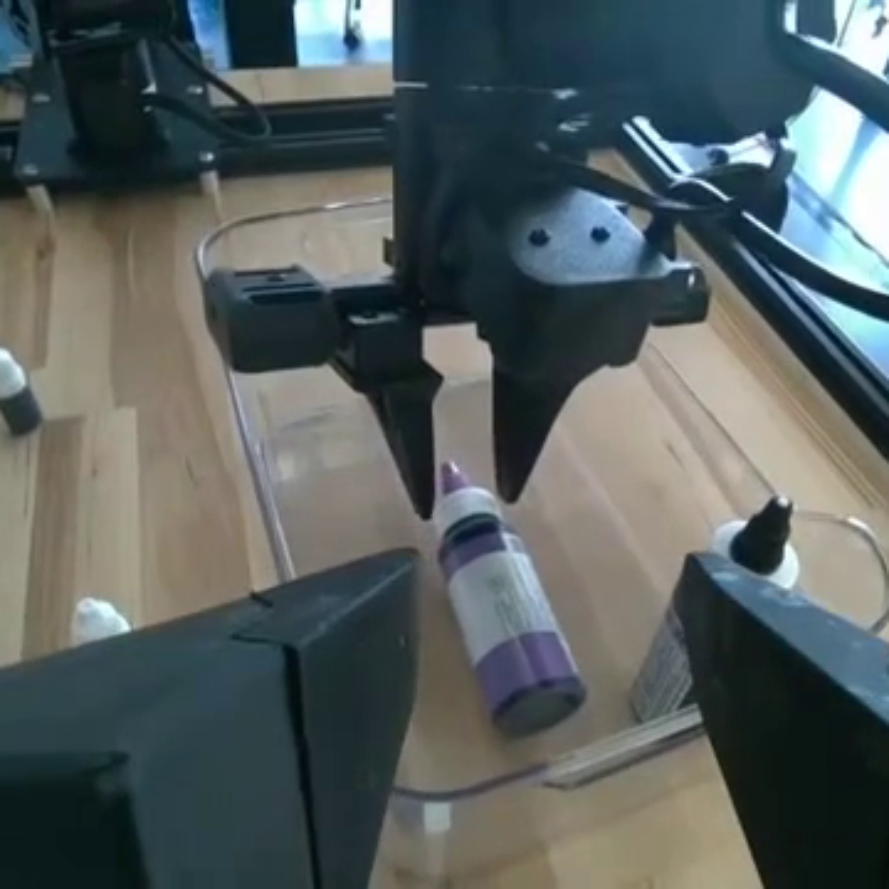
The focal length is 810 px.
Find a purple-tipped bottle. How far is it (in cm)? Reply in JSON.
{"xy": [534, 692], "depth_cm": 26.7}
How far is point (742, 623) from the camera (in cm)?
8.6
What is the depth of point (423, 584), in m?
0.343
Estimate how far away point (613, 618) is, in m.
0.337
